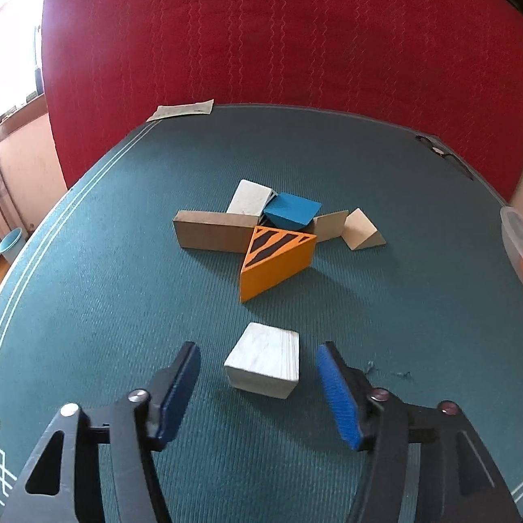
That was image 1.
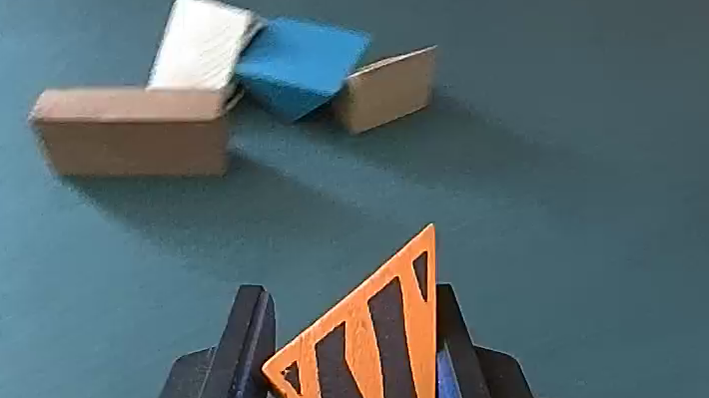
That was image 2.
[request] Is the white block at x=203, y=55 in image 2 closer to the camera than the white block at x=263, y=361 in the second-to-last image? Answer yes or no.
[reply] no
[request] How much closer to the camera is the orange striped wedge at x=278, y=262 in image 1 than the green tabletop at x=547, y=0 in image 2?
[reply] 122 mm
